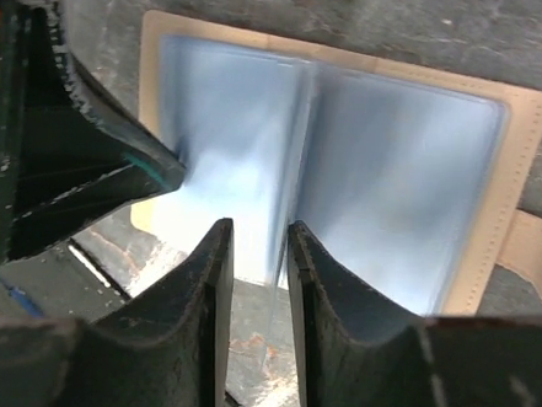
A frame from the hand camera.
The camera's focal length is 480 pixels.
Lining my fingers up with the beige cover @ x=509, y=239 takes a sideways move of 3.5 inches right.
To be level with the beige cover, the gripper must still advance 0.3 inches.
